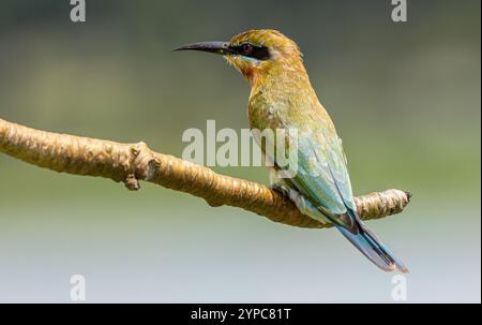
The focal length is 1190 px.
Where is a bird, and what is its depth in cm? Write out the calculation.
Position in the image: (313, 130)
Edge pixels: (242, 33), (383, 269)
Apparent size = sqrt((383 - 242)**2 + (269 - 33)**2) = 275 px
True size ~ 17.5 cm
Depth = focal length * true size / apparent size = 1190 * 17.5 / 275 = 75.7 cm
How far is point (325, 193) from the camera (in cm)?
72.0
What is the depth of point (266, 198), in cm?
64.8
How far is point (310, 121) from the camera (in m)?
0.76
